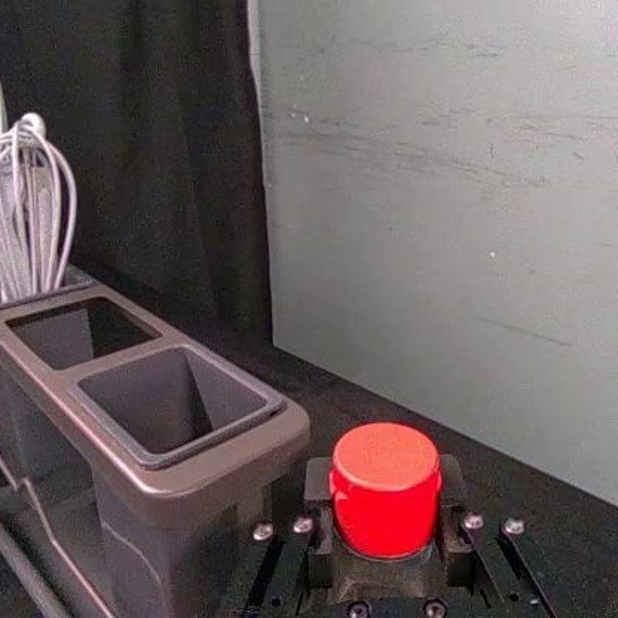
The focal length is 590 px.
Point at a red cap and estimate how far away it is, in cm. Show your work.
Pixel: (384, 470)
Endpoints: (385, 424), (385, 557)
Apparent size = 557 - 424 = 133 px
Real size ≈ 3.0 cm
Distance from the camera = focal length * real size / apparent size = 590 * 3.0 / 133 = 13.3 cm
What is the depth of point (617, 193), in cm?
61.0
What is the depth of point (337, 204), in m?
0.875
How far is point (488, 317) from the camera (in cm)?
75.5
